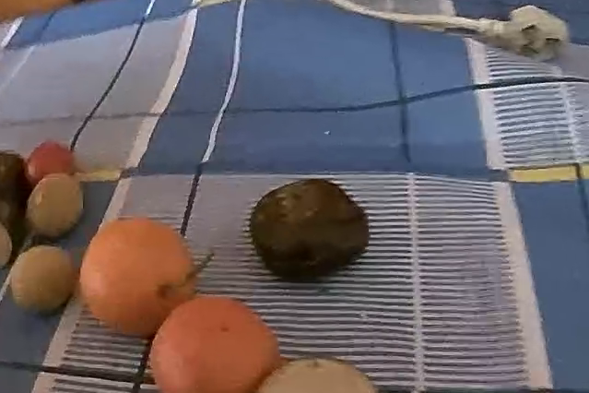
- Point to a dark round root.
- (310, 229)
